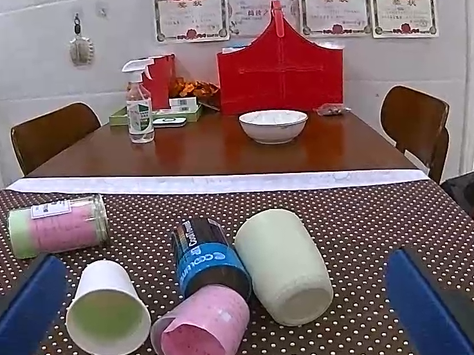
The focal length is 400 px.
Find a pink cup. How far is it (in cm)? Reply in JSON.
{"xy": [197, 339], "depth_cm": 29.7}
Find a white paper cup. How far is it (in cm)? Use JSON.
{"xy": [107, 316], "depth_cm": 32.8}
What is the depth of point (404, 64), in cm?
143.9
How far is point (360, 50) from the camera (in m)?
1.44
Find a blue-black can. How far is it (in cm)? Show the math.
Location: (204, 255)
Edges: (176, 266), (238, 257)
Span in the image = sqrt((238 - 176)^2 + (266 - 257)^2) = 63 px
Actual span: about 6.1 cm
Distance = focal length * actual span / span in the image = 400 * 6.1 / 63 = 38.7 cm
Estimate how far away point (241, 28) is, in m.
1.45
